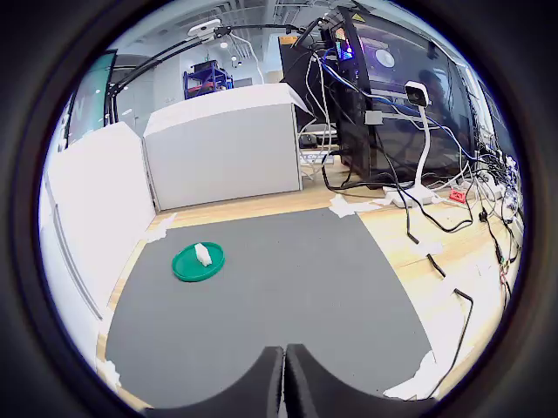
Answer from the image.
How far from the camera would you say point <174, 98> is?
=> About 360.5 cm.
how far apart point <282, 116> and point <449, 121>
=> They're about 44.7 cm apart.
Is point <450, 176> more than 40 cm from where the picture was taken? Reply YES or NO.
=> YES.
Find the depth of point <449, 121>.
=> Somewhere near 41.7 cm.
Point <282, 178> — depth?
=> Its depth is about 51.0 cm.
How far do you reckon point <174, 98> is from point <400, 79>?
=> 437.2 cm
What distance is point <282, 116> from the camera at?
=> I'd say 44.4 cm.
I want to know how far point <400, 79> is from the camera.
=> Point <400, 79> sits about 37.7 cm away.
